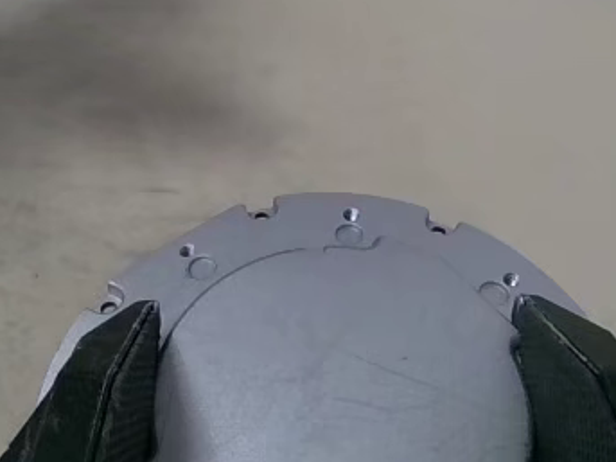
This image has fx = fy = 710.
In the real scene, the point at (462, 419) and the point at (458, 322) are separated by 15 mm, point to point.
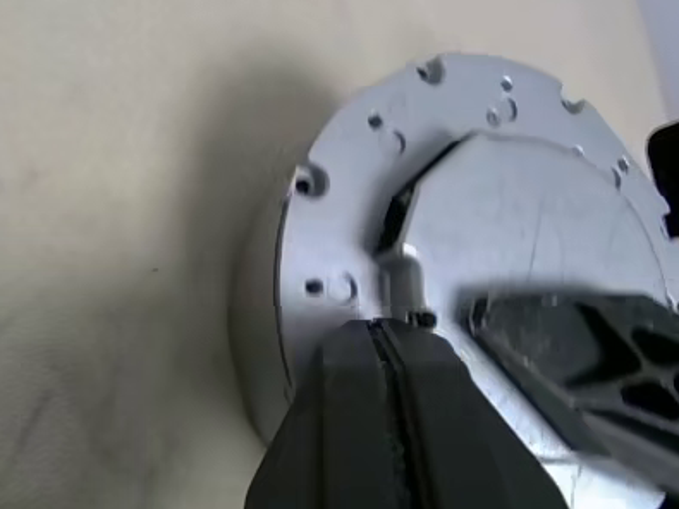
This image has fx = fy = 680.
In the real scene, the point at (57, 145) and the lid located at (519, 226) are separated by 83 mm, point to point.
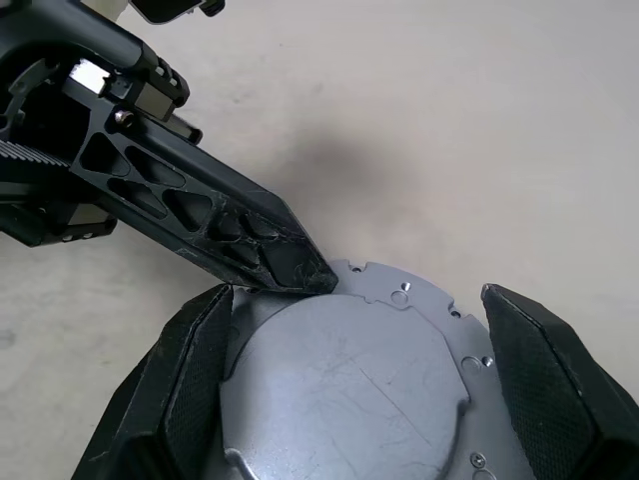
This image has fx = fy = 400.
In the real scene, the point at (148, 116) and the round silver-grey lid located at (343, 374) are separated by 80 mm, point to point.
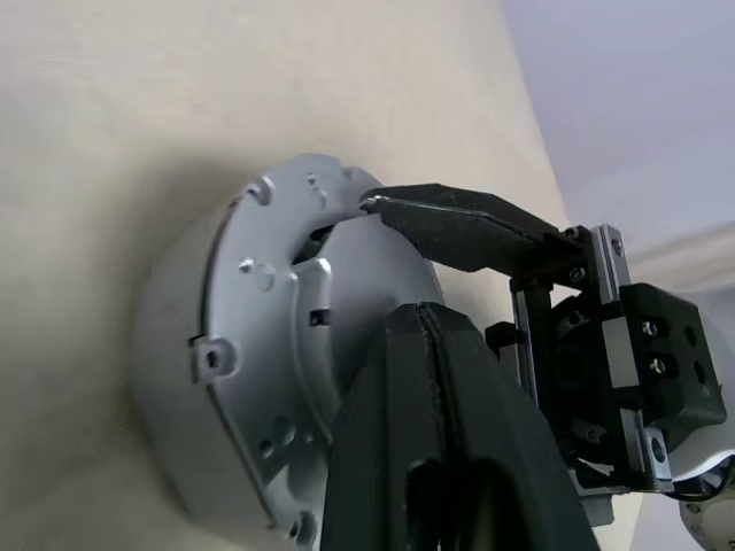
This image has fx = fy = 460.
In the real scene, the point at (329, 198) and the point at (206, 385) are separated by 55 mm, point to point.
